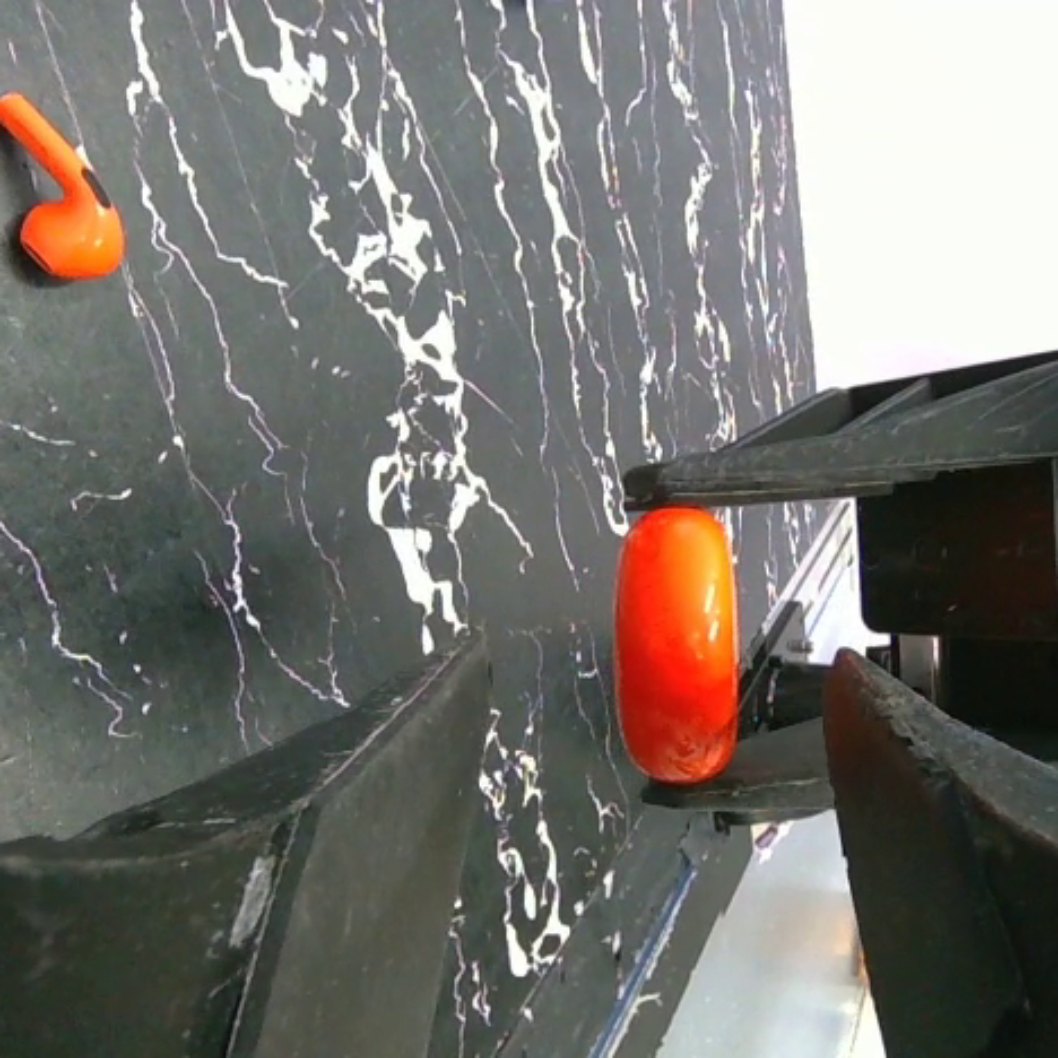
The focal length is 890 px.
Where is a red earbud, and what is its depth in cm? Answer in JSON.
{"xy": [73, 236], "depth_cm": 16.4}
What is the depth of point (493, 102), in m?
0.308
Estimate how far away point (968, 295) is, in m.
0.713
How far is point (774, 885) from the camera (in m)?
0.640
